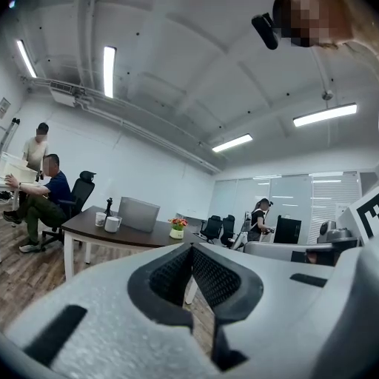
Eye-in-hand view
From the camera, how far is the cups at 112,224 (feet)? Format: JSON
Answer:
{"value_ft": 2.1}
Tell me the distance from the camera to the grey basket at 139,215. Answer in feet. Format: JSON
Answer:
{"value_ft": 2.9}
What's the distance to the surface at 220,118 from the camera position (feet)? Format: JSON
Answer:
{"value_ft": 9.6}
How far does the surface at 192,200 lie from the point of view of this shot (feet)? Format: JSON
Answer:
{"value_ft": 13.6}
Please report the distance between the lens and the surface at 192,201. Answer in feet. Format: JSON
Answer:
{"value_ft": 13.6}
